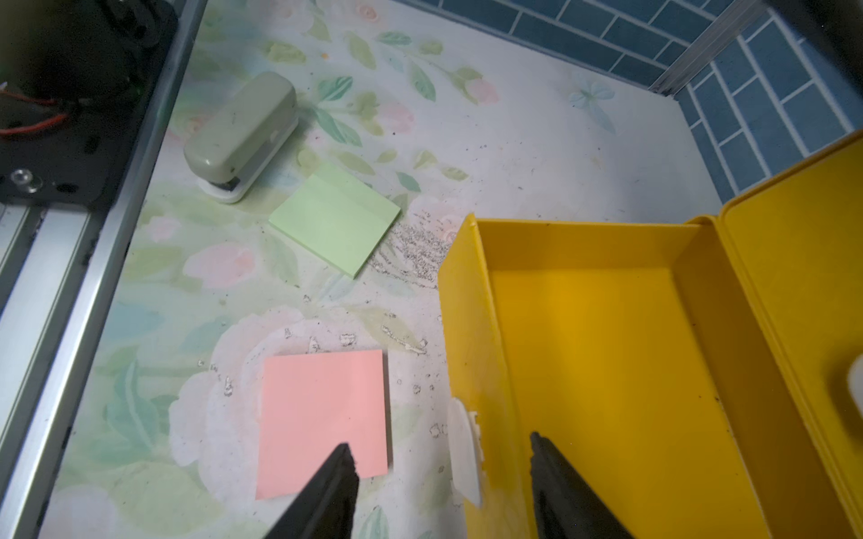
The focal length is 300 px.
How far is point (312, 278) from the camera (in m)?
0.239
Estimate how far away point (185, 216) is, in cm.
22.5
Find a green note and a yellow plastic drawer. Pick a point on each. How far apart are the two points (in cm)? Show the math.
Green note: at (337, 218), depth ≈ 25.3 cm
Yellow plastic drawer: at (639, 341), depth ≈ 19.2 cm
Offset across the image ≈ 22.7 cm
Depth offset = 25.3 - 19.2 = 6.1 cm
Distance = √(offset across the image² + depth offset²) = √(22.7² + 6.1²) = 23.5 cm
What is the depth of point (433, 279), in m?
0.272
